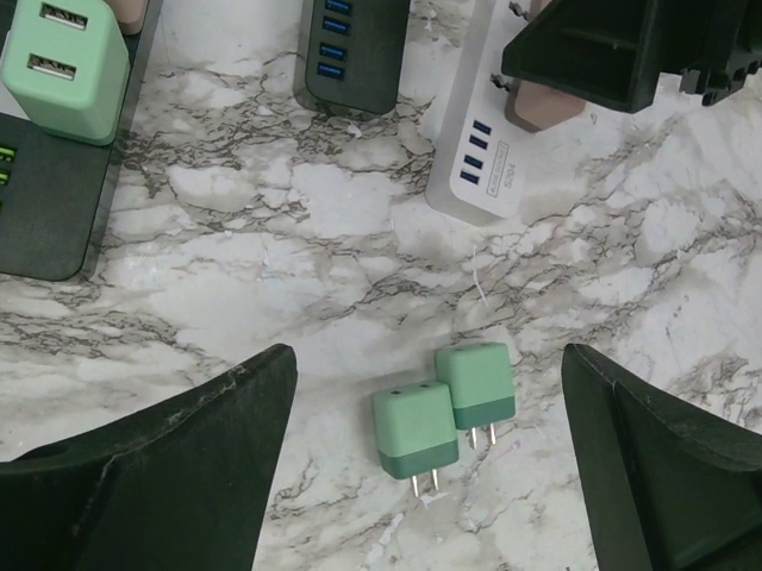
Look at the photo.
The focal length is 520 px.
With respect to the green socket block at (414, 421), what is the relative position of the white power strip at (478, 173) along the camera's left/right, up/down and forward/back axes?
1.4 inches right, 5.5 inches up, 0.7 inches forward

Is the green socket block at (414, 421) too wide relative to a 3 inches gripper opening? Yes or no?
No

